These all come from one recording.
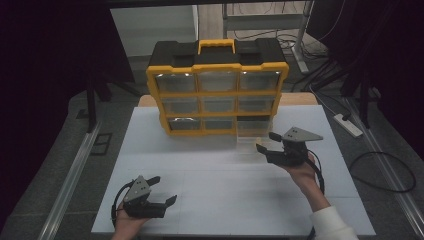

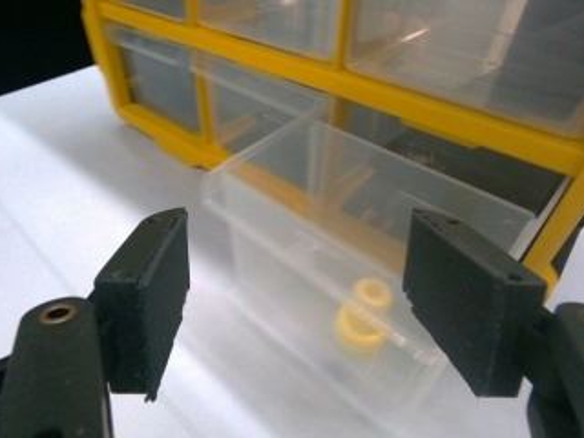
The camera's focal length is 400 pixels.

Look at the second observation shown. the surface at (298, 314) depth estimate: 21.1 centimeters
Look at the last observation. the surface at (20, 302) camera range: 24.2 centimeters
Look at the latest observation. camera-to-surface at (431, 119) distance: 19.2 centimeters
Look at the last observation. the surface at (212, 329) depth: 23.4 centimeters
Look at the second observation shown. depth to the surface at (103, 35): 34.0 centimeters
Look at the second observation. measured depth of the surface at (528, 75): 16.5 centimeters
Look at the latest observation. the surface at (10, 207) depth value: 30.6 centimeters
